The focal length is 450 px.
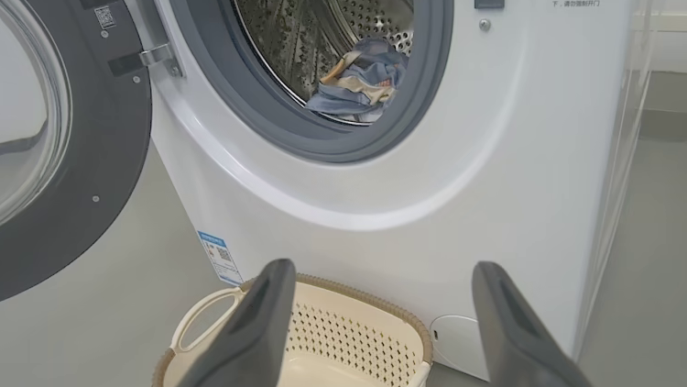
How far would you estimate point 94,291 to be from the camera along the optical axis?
83.6 centimetres

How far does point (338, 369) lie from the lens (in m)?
0.577

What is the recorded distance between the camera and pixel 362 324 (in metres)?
0.526

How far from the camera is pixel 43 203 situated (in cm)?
48.8

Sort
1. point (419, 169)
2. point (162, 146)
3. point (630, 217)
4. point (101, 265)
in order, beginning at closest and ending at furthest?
point (419, 169), point (162, 146), point (630, 217), point (101, 265)

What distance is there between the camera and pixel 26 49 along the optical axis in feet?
1.418

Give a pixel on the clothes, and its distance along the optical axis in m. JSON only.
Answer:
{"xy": [356, 78], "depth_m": 0.532}

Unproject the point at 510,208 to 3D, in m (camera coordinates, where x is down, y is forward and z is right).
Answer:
(0.013, 0.364, 0.138)

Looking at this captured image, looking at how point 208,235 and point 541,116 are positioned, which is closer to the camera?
point 541,116

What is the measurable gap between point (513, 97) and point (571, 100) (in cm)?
4.2

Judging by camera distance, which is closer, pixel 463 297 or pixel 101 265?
pixel 463 297

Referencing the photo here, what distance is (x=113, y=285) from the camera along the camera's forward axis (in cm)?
84.0

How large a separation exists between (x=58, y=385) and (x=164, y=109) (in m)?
0.434

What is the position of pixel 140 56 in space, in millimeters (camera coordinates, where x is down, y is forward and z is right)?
(-152, 510, -225)

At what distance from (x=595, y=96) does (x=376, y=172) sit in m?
0.221

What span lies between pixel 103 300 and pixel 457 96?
73.3cm

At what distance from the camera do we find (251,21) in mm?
569

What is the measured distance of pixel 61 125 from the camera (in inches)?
18.61
